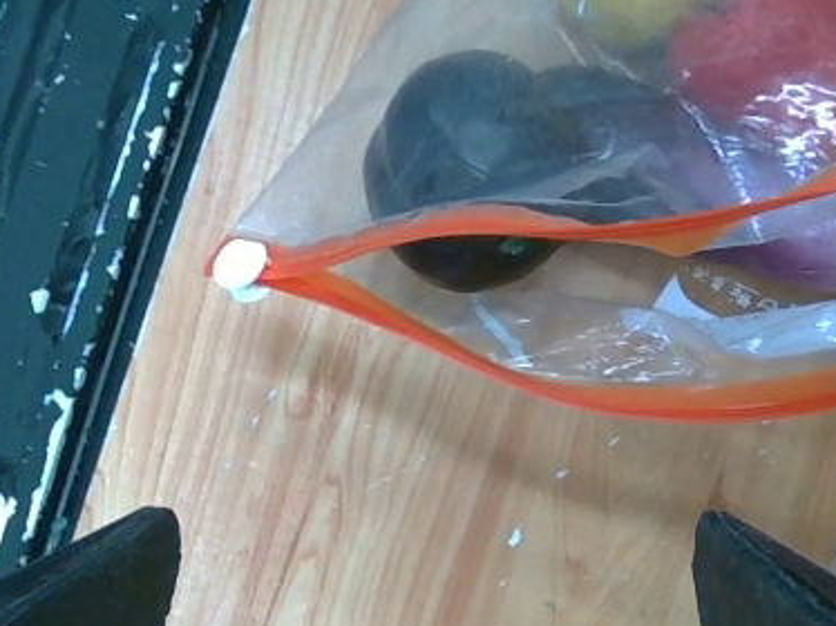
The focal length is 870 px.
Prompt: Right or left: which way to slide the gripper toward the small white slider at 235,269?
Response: left

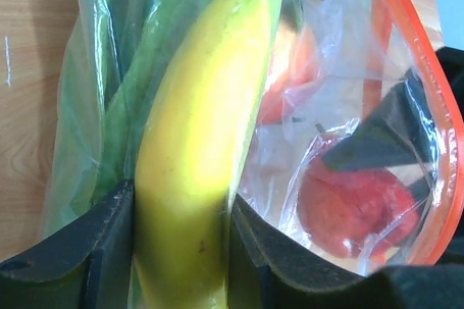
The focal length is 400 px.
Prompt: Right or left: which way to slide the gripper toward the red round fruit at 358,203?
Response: right

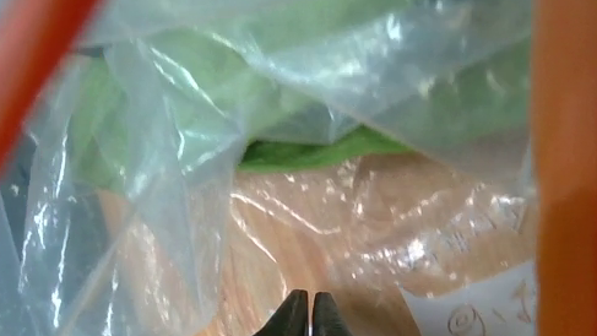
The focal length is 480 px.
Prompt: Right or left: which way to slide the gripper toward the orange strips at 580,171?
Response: right

